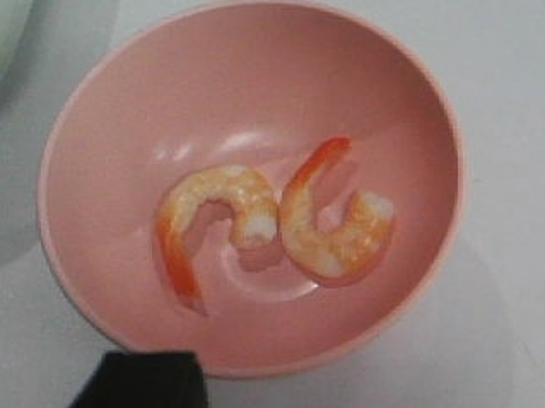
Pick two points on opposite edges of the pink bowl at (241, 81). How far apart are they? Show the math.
Physical size ~ 13.2 cm
Edges: (56, 124), (446, 245)
Size in the image = sqrt((446 - 56)**2 + (245 - 124)**2) = 408 px
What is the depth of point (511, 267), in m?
0.317
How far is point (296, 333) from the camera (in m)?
0.290
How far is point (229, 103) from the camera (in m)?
0.318
